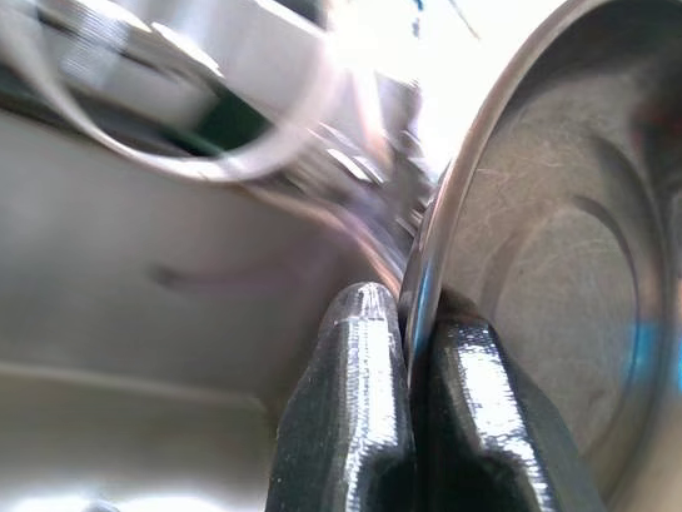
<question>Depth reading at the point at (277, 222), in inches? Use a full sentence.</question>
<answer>The estimated depth of the point at (277, 222) from the camera is 17.5 in.</answer>
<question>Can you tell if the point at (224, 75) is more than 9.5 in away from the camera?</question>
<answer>Yes</answer>
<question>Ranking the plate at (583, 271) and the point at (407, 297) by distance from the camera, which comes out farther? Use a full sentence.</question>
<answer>When the plate at (583, 271) and the point at (407, 297) are compared by camera distance, the farther is the plate at (583, 271).</answer>
